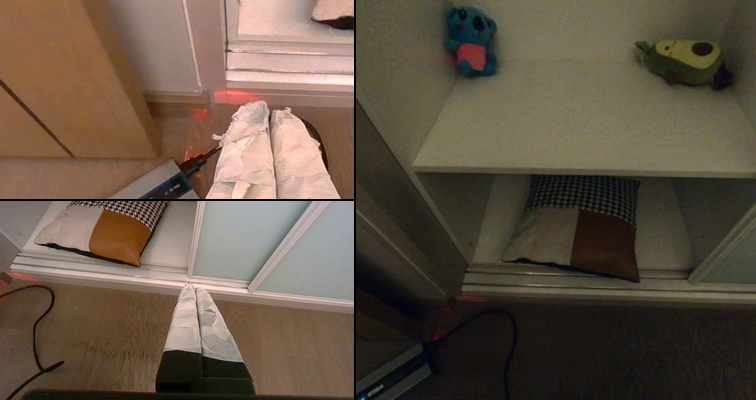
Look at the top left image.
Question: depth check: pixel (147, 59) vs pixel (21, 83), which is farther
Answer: pixel (147, 59)

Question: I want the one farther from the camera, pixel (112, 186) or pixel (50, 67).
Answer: pixel (112, 186)

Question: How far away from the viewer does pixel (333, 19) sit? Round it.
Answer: 0.67m

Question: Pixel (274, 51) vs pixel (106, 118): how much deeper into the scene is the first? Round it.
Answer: 0.16m

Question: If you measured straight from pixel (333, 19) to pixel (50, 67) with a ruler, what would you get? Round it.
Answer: 0.45m

